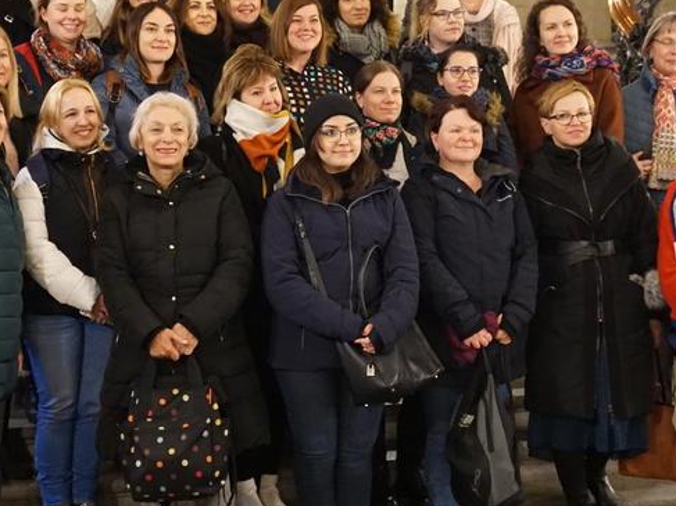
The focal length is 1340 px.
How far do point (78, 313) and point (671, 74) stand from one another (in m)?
2.44

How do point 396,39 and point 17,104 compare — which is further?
point 396,39

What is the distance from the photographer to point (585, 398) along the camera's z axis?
4498 millimetres

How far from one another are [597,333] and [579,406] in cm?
26

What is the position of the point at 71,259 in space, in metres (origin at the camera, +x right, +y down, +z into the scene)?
(-0.86, 0.02, 4.31)

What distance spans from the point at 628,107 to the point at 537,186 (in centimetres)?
86

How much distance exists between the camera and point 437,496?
4405 mm

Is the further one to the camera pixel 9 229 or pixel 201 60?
pixel 201 60

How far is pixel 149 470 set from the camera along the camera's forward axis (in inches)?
153

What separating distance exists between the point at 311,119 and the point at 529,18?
53.2 inches

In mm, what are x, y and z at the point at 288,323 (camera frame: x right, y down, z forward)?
(-157, 222, 4196)

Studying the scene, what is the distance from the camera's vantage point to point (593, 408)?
14.9ft

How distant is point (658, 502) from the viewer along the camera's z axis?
505cm

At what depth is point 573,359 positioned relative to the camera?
452cm

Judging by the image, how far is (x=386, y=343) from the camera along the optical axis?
13.4 ft

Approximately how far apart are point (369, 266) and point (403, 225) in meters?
0.18

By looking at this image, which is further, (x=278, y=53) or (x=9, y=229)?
(x=278, y=53)

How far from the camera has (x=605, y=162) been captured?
4.60m

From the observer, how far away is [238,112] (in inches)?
176

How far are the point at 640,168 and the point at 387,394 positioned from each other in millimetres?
1686

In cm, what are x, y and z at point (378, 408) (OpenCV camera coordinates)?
(13, 49, 426)
